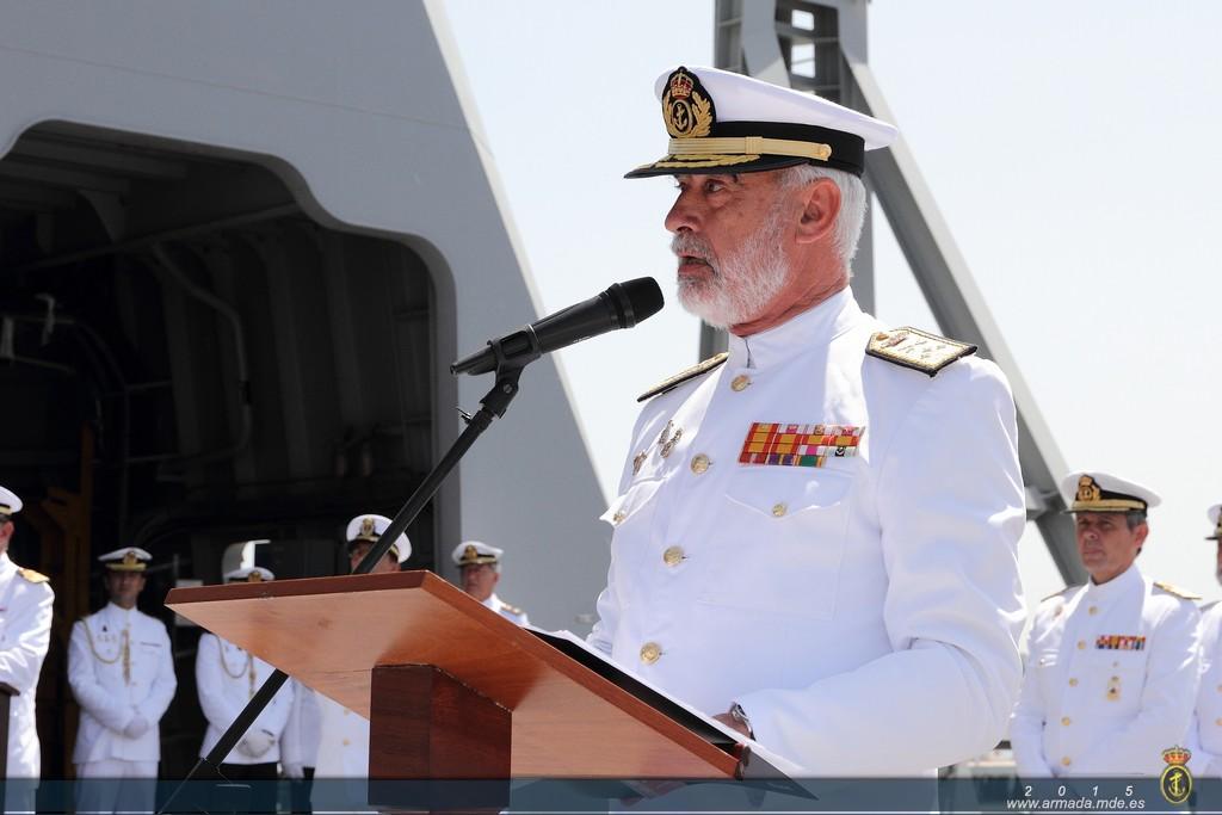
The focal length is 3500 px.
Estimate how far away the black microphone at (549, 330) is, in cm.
434.0
